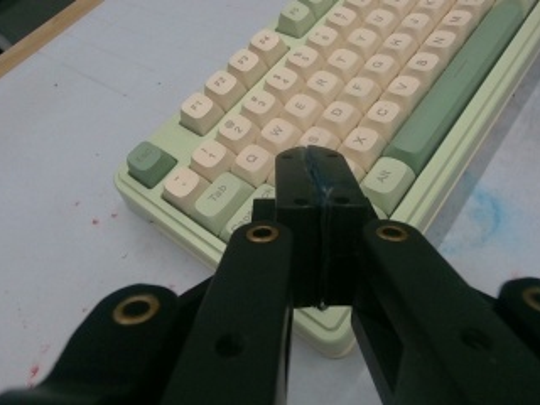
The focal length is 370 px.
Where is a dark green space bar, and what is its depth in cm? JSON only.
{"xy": [419, 135], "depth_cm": 16.0}
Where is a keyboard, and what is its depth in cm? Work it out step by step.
Location: (375, 80)
Edge pixels: (128, 156), (513, 88)
Apparent span = sqrt((513 - 128)^2 + (156 - 88)^2) = 391 px
True span: about 19.2 cm
Depth = focal length * true span / apparent span = 370 * 19.2 / 391 = 18.2 cm
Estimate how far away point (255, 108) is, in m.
0.184
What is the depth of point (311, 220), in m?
0.089
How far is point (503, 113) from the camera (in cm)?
19.0
